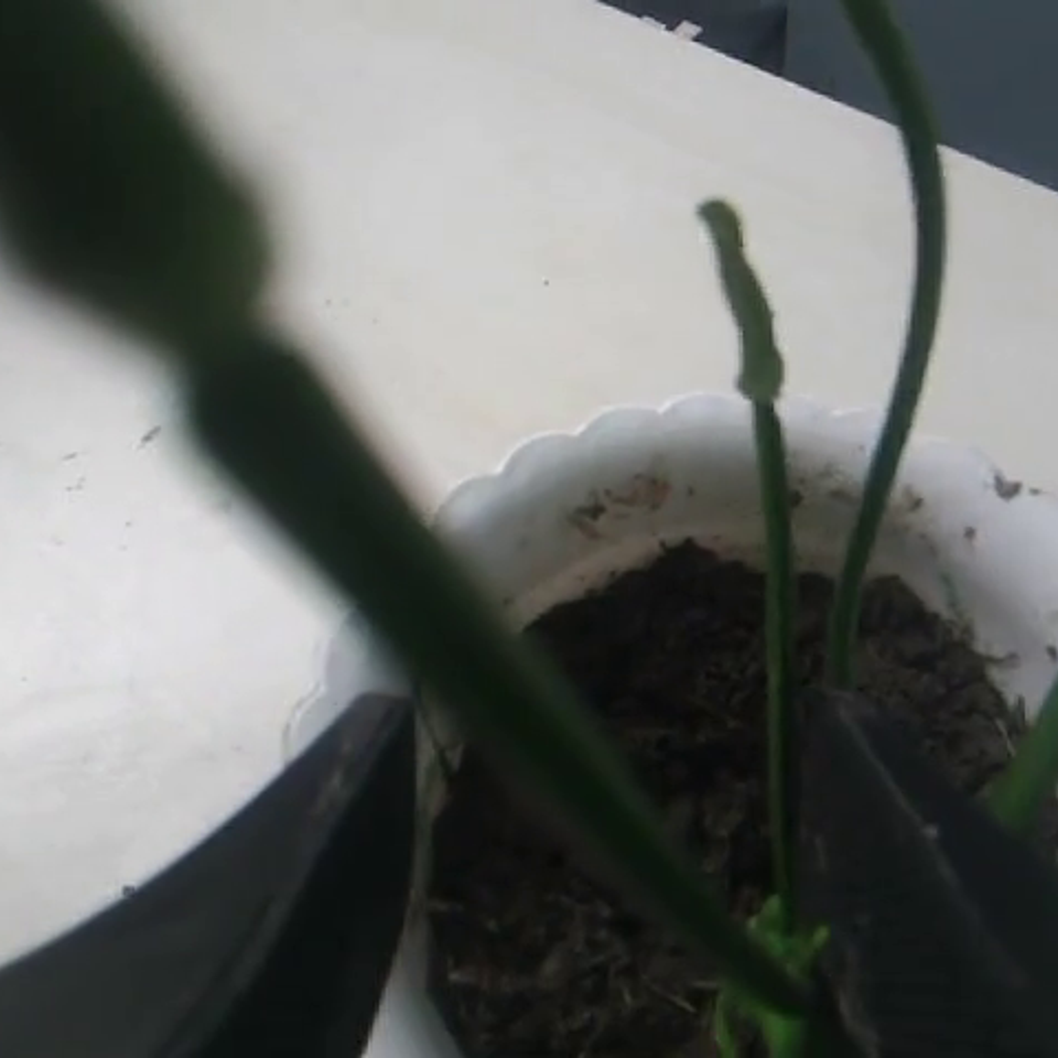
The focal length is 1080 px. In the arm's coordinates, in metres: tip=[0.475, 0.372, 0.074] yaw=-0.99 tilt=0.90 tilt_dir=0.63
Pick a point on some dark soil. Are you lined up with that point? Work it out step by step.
Dark soil: at (554, 975)
Going straight down, the gripper lands at: (624, 869)
Gap right in the image ≈ -0.010 m
Gap up in the image ≈ -0.015 m
Image right, in the arm's axes = (cos(yaw), sin(yaw)) = (cos(-0.99), sin(-0.99)) = (0.549, -0.836)
Image up, in the arm's axes = (-sin(yaw), cos(yaw)) = (0.836, 0.549)
Move = gap right × image right + gap up × image up = -0.010 × (0.549, -0.836) + (-0.015) × (0.836, 0.549) = (-0.018, 0.000) m
Goal = tip + move = (0.475, 0.372) + (-0.018, 0.000) = (0.457, 0.372) m
Length of the move = √((-0.018)² + 0.000²) = 0.018 m
Lined up (within 0.02 m)? 0.018 < 0.02, so yes
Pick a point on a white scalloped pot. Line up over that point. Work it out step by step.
White scalloped pot: at (583, 505)
Going straight down, the gripper lands at: (624, 869)
Gap right in the image ≈ -0.006 m
Gap up in the image ≈ 0.051 m
Image right, in the arm's axes = (cos(yaw), sin(yaw)) = (cos(-0.99), sin(-0.99)) = (0.549, -0.836)
Image up, in the arm's axes = (-sin(yaw), cos(yaw)) = (0.836, 0.549)
Move = gap right × image right + gap up × image up = -0.006 × (0.549, -0.836) + 0.051 × (0.836, 0.549) = (0.039, 0.033) m
Goal = tip + move = (0.475, 0.372) + (0.039, 0.033) = (0.514, 0.405) m
Length of the move = √(0.039² + 0.033²) = 0.051 m
Lined up before moving (within 0.02 m)? 0.051 ≥ 0.02, so no
